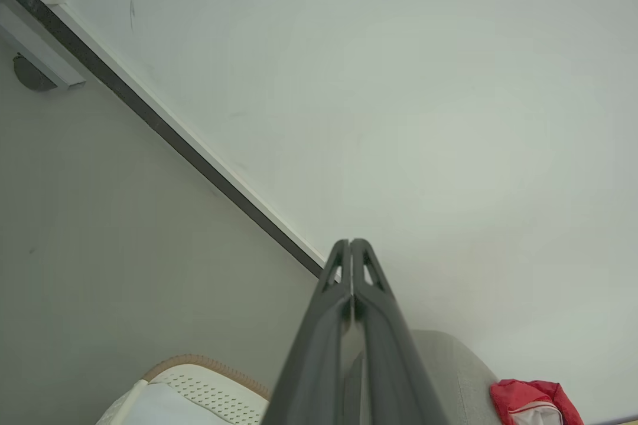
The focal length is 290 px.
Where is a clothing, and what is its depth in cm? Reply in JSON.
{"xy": [530, 401], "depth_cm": 55.9}
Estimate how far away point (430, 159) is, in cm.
65.5
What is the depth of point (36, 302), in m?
0.365
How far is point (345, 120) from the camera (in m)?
0.622
